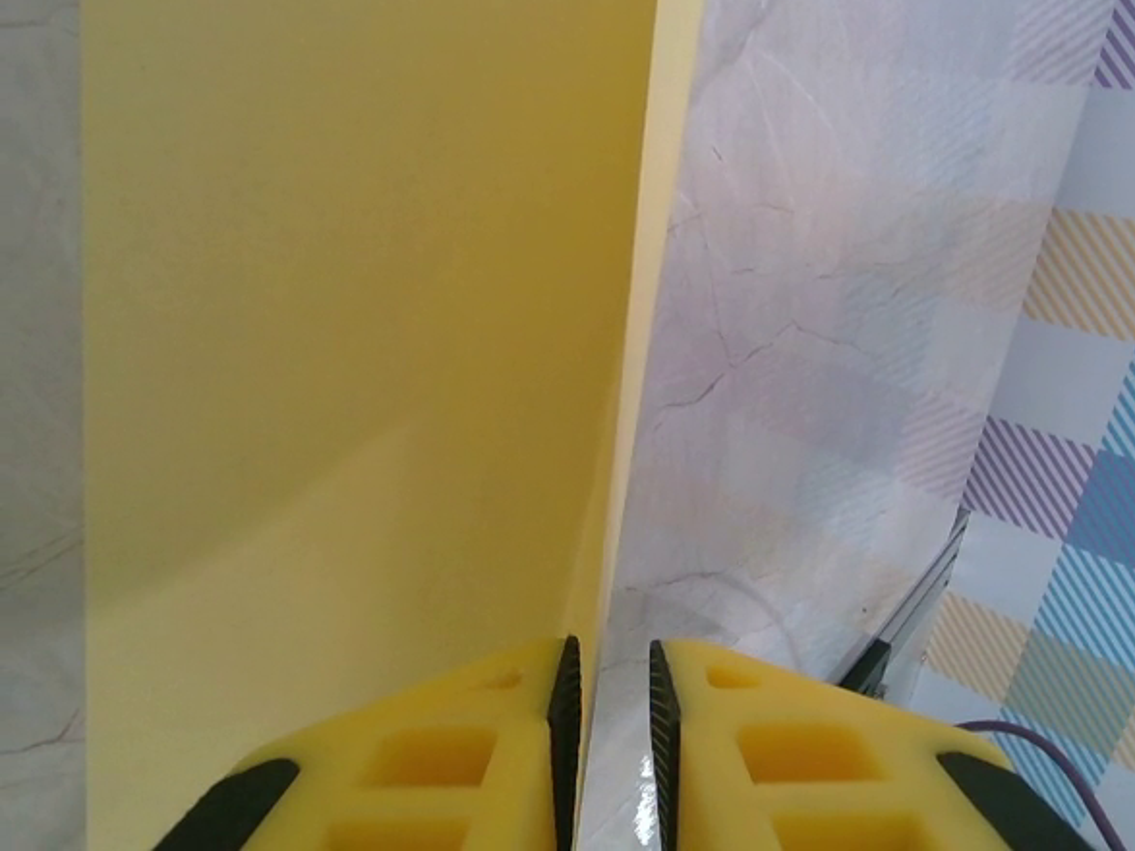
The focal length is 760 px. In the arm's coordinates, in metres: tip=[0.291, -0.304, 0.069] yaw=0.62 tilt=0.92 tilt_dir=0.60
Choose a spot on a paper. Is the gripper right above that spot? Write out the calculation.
Paper: pixel (349, 310)
Going straight down, the gripper lands at: (357, 525)
Offset right in the picture ≈ 0.004 m
Offset up in the picture ≈ 0.035 m
Picture right, in the arm's axes = (cos(yaw), sin(yaw)) = (cos(0.62), sin(0.62)) = (0.814, 0.581)
Picture up, in the arm's axes = (-sin(yaw), cos(yaw)) = (-0.581, 0.814)
Move = offset right × picture right + offset up × picture up = 0.004 × (0.814, 0.581) + 0.035 × (-0.581, 0.814) = (-0.017, 0.031) m
Target = tip + move = (0.291, -0.304) + (-0.017, 0.031) = (0.274, -0.273) m
Distance to move = √((-0.017)² + 0.031²) = 0.035 m
Lined up (within 0.02 m)? 0.035 ≥ 0.02, so no
